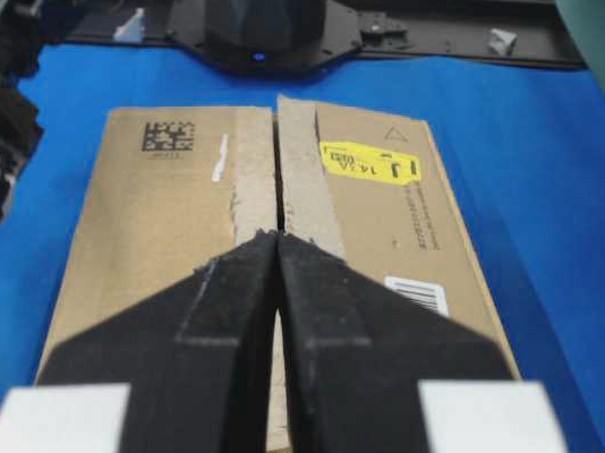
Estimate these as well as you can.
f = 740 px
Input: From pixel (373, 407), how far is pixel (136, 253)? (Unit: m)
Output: Around 0.295 metres.
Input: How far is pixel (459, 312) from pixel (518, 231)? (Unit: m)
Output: Best guess: 0.249 metres.
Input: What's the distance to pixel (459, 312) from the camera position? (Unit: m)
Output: Its depth is about 0.350 metres.
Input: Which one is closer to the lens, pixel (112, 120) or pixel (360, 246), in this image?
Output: Pixel (360, 246) is closest.
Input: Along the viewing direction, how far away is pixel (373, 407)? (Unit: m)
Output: 0.083 metres.
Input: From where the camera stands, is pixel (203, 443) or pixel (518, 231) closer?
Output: Pixel (203, 443), I think.
